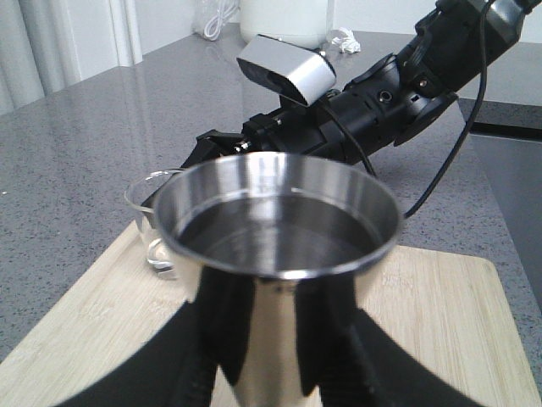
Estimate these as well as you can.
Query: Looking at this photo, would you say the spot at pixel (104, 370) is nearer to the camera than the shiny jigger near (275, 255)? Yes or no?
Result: No
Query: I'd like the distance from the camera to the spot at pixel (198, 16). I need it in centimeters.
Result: Around 109.5 cm
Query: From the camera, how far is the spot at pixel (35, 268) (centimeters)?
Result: Around 31.6 cm
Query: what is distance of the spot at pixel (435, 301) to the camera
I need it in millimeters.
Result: Around 276 mm
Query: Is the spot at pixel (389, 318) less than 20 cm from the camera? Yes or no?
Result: No
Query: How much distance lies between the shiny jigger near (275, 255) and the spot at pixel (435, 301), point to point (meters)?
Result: Around 0.214 m
